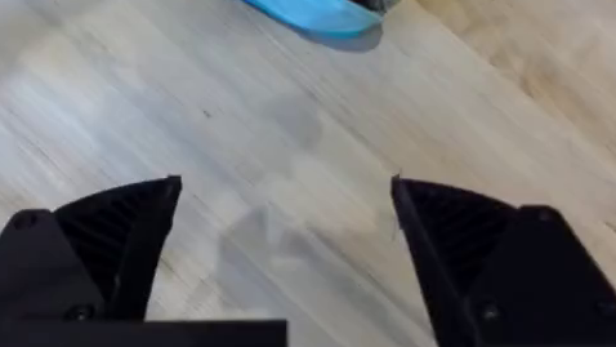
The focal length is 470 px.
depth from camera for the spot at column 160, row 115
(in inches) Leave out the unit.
16.9
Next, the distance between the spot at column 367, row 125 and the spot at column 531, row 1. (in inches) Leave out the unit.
7.7
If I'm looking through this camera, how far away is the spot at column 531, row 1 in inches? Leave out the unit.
17.7
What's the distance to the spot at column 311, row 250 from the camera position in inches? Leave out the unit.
16.9
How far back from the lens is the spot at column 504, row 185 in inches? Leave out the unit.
17.3
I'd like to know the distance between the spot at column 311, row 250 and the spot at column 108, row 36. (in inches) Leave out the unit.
10.8
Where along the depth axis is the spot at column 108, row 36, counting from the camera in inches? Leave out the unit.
17.0
